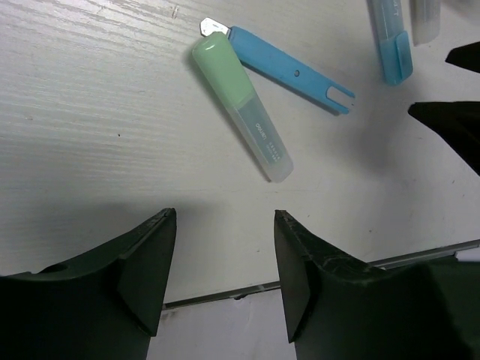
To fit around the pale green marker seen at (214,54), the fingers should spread 0.02 m.
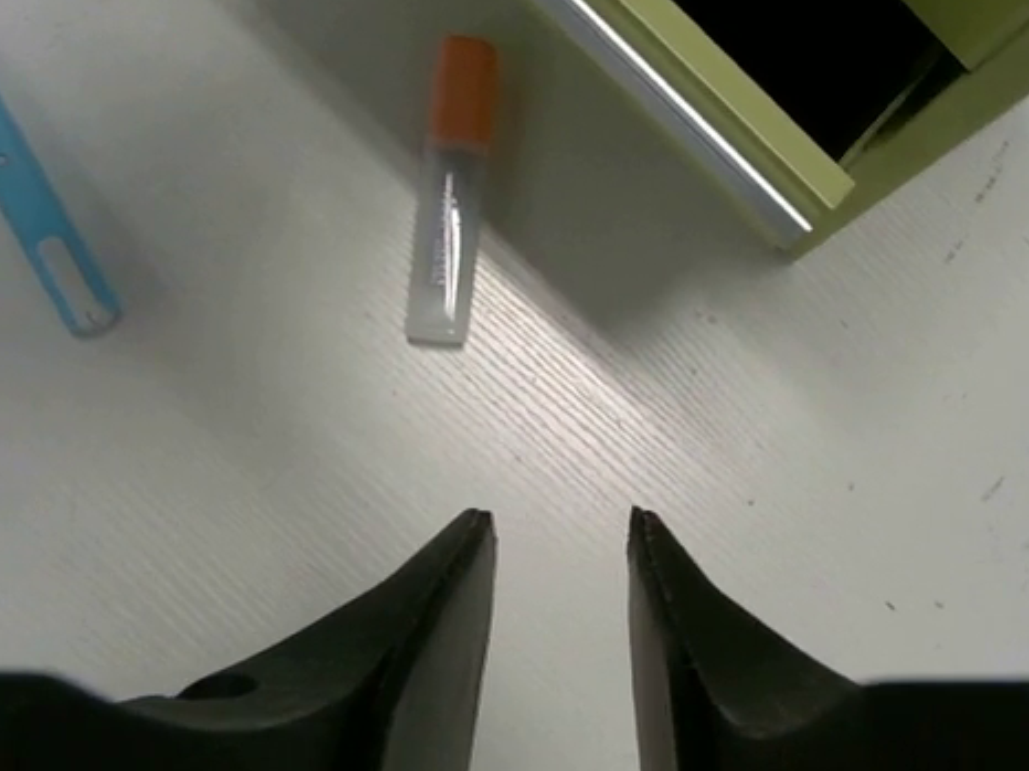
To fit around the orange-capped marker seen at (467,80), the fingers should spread 0.02 m.
